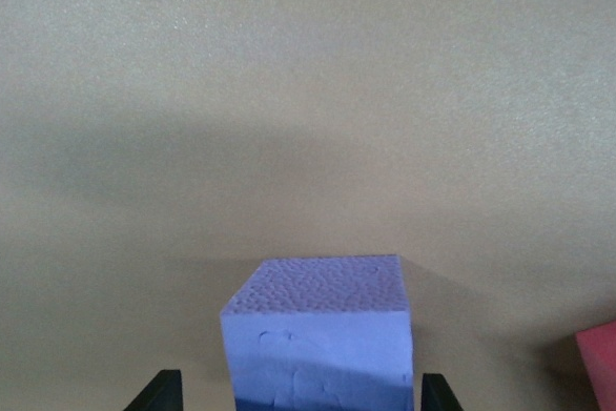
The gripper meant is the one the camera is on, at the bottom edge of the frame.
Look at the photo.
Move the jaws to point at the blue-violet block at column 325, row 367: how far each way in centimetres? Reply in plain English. Correction is 1.0 cm right and 2.6 cm up.
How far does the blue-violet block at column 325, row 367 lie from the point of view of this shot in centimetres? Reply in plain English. The depth is 12.7 cm.
